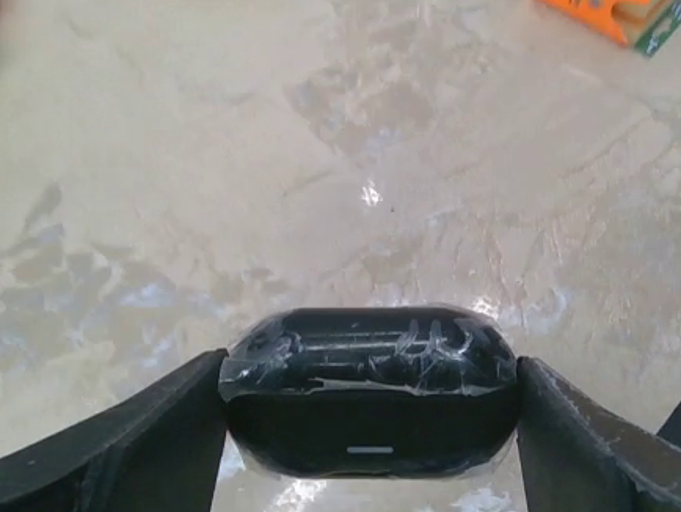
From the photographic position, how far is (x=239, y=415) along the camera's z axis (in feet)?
0.432

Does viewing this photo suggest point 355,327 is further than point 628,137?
No

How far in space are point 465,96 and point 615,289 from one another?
0.158 meters

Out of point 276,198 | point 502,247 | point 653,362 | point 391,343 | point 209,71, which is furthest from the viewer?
point 209,71

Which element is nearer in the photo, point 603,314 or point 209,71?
point 603,314

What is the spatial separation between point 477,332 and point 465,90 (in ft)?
0.985

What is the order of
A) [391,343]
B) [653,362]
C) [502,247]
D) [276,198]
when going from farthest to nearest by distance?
[276,198], [502,247], [653,362], [391,343]

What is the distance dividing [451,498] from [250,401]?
0.183 m

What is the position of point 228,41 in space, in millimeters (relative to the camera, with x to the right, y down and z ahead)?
(-75, -145, 428)

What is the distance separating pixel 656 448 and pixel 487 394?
40 millimetres

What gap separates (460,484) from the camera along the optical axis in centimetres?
27.9

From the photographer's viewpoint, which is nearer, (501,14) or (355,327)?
(355,327)

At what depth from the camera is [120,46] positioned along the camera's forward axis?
0.431 meters

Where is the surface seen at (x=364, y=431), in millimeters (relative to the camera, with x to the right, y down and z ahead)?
(5, 37, 127)

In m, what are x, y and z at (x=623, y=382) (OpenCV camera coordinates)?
(0.145, 0.065, 0.297)

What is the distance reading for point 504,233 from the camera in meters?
0.343

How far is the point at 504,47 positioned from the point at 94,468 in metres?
0.399

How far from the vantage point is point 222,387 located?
0.134 m

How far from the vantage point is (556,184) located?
358mm

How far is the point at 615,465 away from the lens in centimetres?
8.2

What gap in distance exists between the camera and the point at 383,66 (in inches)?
16.16

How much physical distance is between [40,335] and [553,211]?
28.8cm

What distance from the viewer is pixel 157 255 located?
1.147 feet
